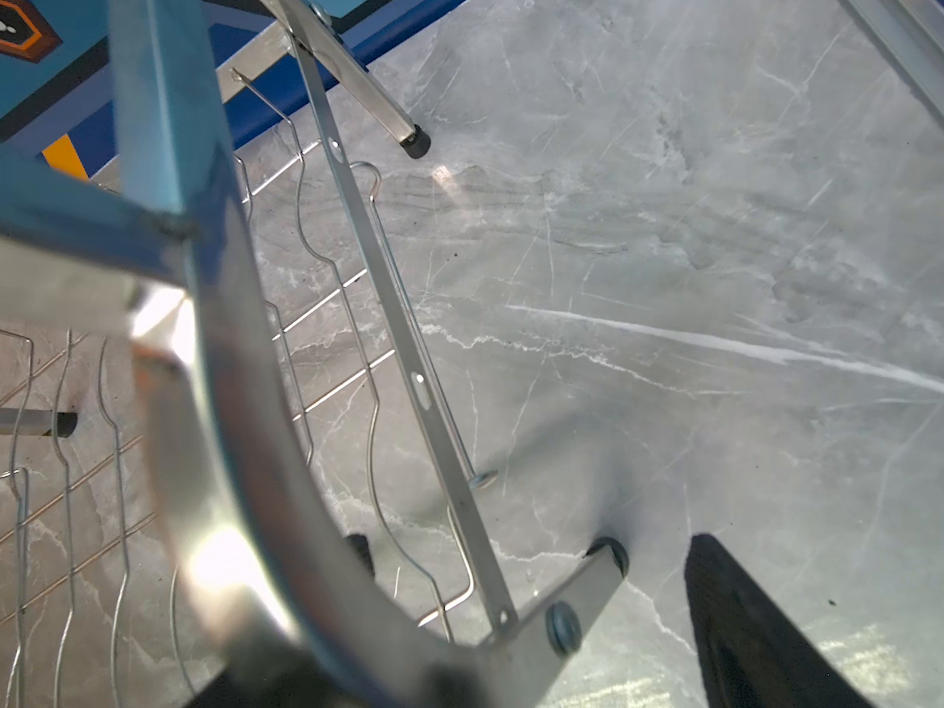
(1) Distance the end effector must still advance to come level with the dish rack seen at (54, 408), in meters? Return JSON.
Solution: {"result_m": 0.180}
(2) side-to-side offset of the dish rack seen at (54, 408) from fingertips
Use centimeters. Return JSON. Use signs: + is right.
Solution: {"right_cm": -34.4}
